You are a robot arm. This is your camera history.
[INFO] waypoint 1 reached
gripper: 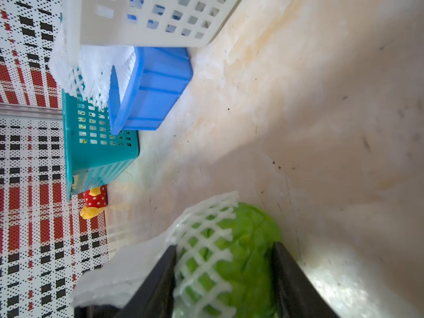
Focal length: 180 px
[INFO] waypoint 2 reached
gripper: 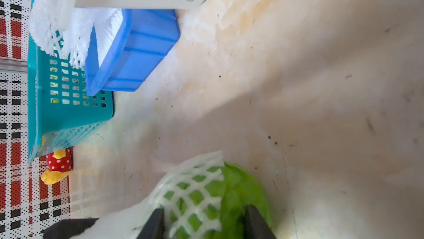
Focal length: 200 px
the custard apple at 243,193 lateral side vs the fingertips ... Right
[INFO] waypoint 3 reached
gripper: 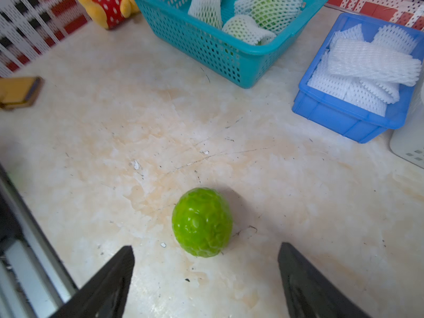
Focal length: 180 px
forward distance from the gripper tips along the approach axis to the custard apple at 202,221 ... 83 mm
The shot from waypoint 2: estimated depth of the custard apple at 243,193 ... 101 mm
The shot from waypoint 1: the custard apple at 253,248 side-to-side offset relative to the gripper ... 15 mm right
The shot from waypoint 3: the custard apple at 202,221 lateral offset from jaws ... 1 mm left
